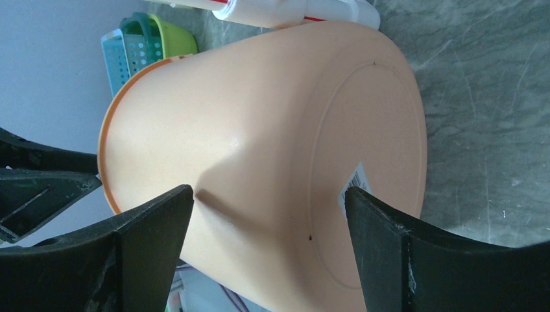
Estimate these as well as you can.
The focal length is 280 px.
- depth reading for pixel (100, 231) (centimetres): 8.3
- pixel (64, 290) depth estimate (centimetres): 6.1
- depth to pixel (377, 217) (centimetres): 10.0
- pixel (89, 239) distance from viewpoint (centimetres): 7.5
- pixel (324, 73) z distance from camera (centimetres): 13.5
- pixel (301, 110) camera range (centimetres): 12.7
